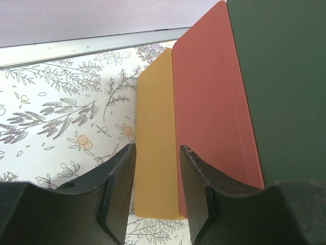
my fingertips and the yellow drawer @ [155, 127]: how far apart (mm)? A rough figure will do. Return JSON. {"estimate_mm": 72}
